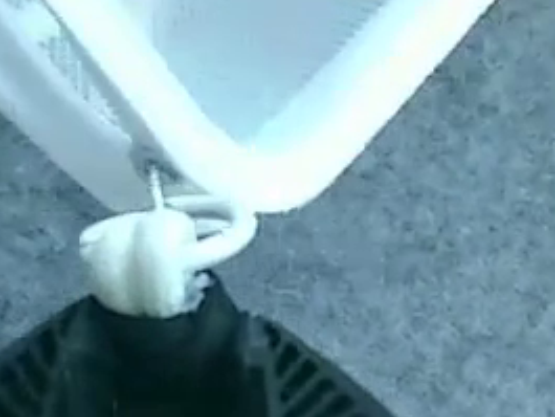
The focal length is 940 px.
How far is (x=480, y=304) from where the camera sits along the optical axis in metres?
0.273

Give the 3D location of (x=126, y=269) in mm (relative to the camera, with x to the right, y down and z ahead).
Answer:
(-18, 7, 112)

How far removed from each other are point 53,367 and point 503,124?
0.192 m

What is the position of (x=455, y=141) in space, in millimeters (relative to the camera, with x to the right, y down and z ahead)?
(51, -19, 272)

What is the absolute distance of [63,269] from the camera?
0.819ft

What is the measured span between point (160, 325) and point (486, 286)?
0.578 feet

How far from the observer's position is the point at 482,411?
0.896ft

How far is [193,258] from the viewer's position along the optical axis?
0.114m

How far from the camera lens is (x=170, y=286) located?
11.2 centimetres

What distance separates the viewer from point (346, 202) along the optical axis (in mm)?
265

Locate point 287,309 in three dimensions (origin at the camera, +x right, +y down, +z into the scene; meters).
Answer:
(0.003, 0.028, 0.262)

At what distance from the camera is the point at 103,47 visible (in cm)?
13.4

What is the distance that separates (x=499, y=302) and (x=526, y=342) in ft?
0.045

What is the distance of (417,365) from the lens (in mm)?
269

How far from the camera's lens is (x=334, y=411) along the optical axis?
0.106 metres
